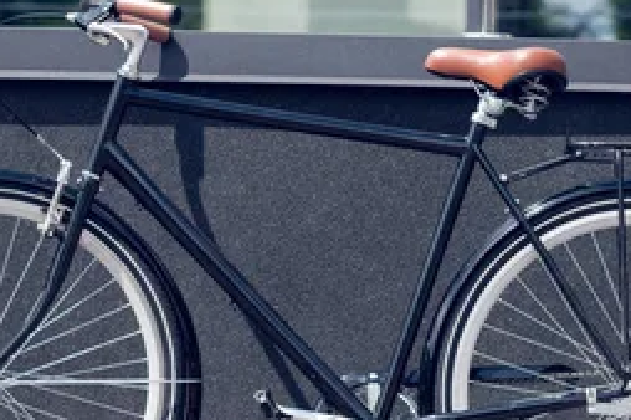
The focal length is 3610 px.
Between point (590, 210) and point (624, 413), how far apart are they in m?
0.40

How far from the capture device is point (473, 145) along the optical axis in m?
6.99

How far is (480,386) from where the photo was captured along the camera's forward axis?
23.8 ft

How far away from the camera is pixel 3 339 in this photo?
7.48 meters

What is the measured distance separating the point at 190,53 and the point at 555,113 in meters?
0.75

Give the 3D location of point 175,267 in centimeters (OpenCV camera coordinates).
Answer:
(-29, 12, 742)

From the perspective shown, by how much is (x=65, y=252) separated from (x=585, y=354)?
3.61 ft

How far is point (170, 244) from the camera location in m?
7.41

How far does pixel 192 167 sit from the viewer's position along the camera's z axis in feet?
24.3

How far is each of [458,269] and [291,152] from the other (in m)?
0.43

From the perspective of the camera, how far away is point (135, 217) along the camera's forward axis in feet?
24.3

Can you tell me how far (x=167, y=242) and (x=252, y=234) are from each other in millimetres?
174

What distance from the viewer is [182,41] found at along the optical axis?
7.37 m

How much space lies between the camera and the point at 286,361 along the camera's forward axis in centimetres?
742

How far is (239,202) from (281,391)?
0.40 metres

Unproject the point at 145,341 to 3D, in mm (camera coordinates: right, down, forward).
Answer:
(-333, 258, 7075)

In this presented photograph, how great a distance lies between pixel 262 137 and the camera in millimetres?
7397

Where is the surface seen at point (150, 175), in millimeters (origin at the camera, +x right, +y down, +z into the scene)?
(-338, -71, 7397)
